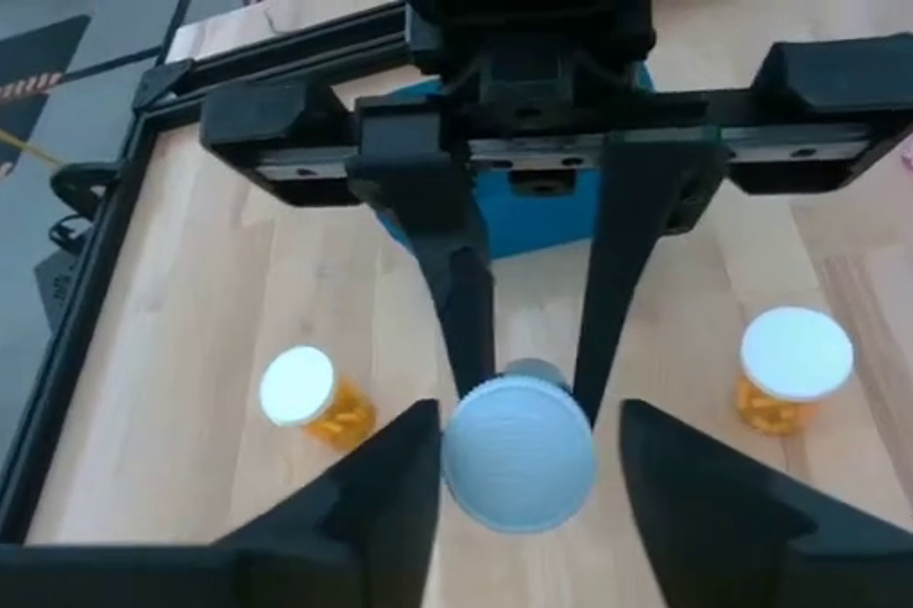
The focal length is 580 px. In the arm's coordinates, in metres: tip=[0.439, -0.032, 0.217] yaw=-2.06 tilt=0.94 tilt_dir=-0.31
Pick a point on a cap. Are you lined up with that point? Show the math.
Cap: at (518, 460)
Going straight down, the gripper lands at: (534, 428)
Gap right in the picture: about -0.003 m
Gap up in the picture: about -0.006 m
Picture right, in the arm's axes = (cos(yaw), sin(yaw)) = (cos(-2.06), sin(-2.06)) = (-0.470, -0.883)
Picture up, in the arm's axes = (-sin(yaw), cos(yaw)) = (0.883, -0.470)
Move = gap right * picture right + gap up * picture up = -0.003 * (-0.470, -0.883) + (-0.006) * (0.883, -0.470) = (-0.004, 0.005) m
New position = tip + move = (0.439, -0.032) + (-0.004, 0.005) = (0.435, -0.027) m
Length of the move = sqrt((-0.004)^2 + 0.005^2) = 0.006 m
Lined up (within 0.02 m)? 0.006 < 0.02, so yes
